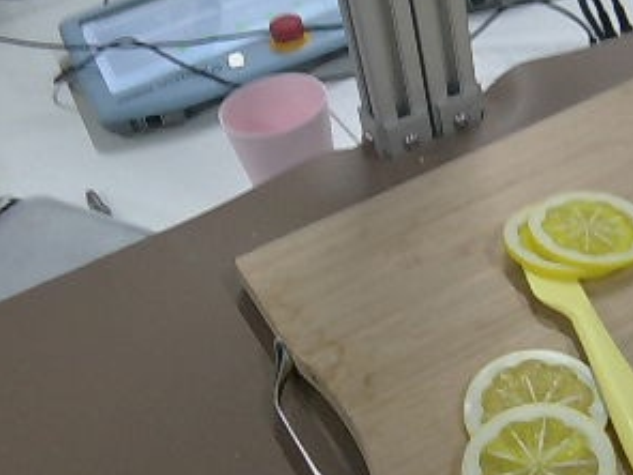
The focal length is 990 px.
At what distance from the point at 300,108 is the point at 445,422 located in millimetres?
338

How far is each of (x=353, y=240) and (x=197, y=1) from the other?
1.729 ft

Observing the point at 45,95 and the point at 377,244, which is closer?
the point at 377,244

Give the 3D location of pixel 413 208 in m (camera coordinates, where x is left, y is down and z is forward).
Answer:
(-0.050, -0.015, 0.504)

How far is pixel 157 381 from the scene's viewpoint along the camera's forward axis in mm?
477

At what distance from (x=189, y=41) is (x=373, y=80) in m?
0.395

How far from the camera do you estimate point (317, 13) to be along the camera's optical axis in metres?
0.884

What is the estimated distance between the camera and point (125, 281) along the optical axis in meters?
0.539

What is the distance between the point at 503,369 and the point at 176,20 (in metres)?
0.621

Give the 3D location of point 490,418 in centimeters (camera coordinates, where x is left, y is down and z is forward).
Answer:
(-6.9, 7.1, 38.6)

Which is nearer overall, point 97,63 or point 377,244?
point 377,244

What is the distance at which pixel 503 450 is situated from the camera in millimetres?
370

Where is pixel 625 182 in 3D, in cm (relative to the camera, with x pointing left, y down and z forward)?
(-15.3, -2.7, 48.2)

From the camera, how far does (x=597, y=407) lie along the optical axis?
1.241 ft

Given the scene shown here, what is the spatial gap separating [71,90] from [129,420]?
54.3 centimetres

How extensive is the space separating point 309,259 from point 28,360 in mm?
149

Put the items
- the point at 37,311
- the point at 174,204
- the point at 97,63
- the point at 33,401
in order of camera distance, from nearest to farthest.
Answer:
the point at 33,401, the point at 37,311, the point at 174,204, the point at 97,63

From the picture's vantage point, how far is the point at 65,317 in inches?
20.75

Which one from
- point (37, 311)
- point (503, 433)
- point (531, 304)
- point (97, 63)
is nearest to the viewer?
point (503, 433)

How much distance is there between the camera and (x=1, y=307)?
546 mm

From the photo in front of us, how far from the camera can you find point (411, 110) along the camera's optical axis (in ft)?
1.797

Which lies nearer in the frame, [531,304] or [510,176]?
[531,304]

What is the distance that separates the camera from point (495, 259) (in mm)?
462
